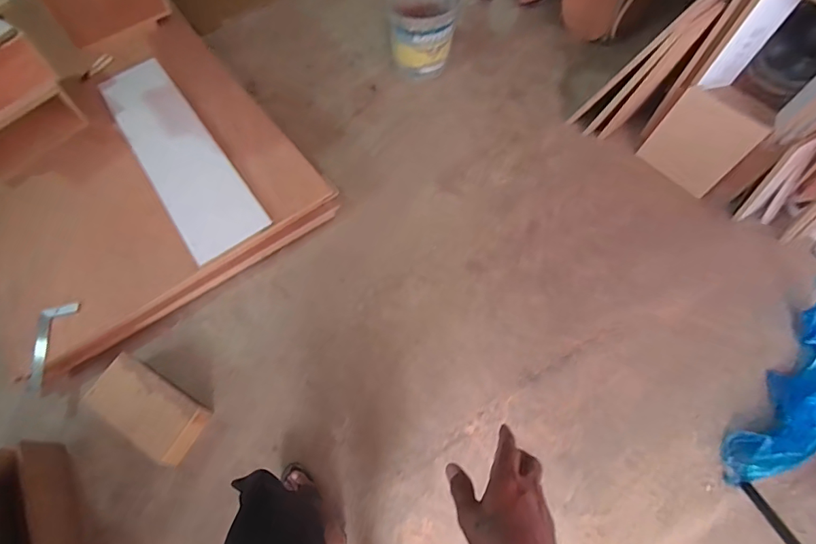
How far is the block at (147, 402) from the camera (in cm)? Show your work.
Endpoints: (98, 377), (194, 444)
Actual size ≈ 37.1 cm
Apparent size = √((194 − 98)² + (444 − 377)²) = 117 px
Focal length ≈ 430 px
Distance from the camera = focal length × actual size ÷ apparent size = 430 × 37.1 ÷ 117 = 136.4 cm
